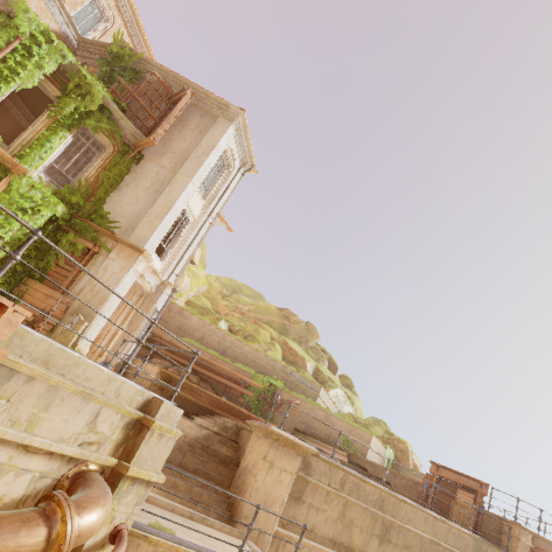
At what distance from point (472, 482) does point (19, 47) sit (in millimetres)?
23278

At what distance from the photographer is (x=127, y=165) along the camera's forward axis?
52.9 feet

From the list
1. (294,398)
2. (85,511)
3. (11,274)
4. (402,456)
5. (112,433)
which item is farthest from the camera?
(402,456)

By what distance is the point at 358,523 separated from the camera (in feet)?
35.8

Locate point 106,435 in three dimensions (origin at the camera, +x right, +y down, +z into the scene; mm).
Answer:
(-2373, 2254, 5285)

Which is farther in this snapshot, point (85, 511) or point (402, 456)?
point (402, 456)

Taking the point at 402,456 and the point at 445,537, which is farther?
the point at 402,456

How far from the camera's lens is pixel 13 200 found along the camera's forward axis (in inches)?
521

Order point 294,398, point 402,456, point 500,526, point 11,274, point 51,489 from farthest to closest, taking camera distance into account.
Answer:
point 402,456
point 294,398
point 500,526
point 11,274
point 51,489

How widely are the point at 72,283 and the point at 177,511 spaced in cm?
933

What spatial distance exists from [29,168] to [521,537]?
22495mm

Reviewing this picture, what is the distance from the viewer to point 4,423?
422cm

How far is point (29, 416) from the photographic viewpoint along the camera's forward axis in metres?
4.43

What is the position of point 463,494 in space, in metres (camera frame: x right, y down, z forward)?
(7.52, 8.72, 14.46)

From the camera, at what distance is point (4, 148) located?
13482mm

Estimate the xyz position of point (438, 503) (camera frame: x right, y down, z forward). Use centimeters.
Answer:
(676, 947, 1508)

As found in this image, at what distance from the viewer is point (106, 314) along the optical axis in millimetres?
14011

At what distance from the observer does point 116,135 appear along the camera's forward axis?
15873 millimetres

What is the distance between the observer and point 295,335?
33274 mm

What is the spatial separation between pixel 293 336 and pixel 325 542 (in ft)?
75.0

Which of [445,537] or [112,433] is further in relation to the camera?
[445,537]

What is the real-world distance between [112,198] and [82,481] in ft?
42.5

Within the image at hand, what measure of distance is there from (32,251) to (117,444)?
35.6 ft
